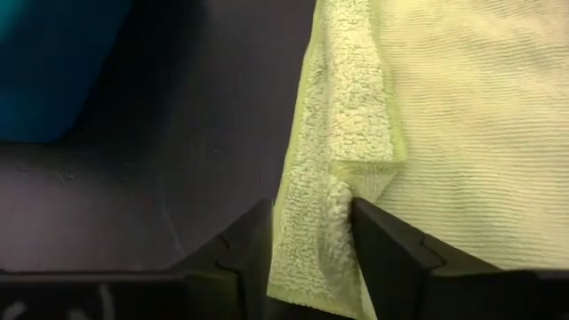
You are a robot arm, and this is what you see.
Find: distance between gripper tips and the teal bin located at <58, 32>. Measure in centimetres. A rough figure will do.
20 cm.

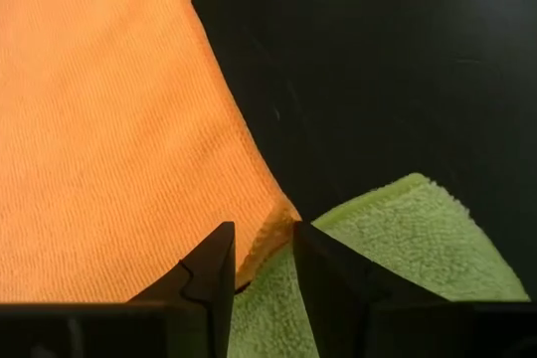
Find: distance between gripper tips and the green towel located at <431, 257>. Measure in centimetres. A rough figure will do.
6 cm.

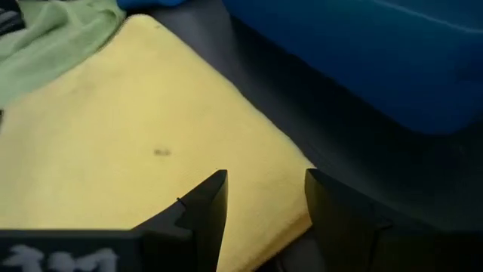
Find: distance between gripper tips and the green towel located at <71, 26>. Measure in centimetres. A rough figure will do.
40 cm.

